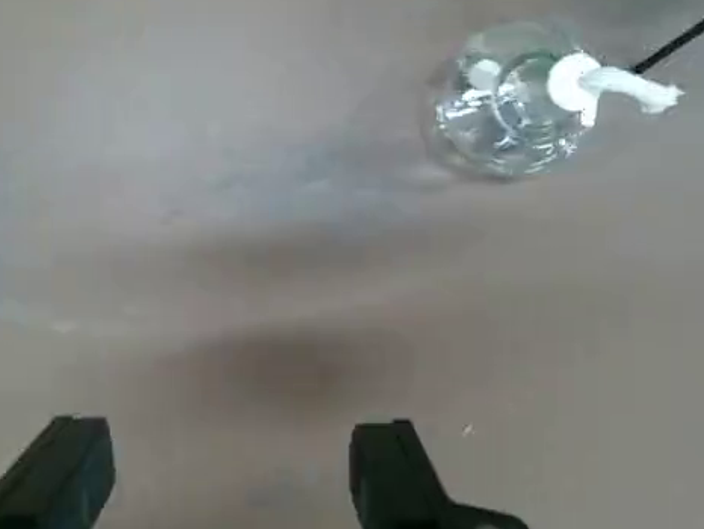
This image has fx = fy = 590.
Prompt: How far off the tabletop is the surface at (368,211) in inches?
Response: 0.0

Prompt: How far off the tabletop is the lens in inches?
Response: 13.4

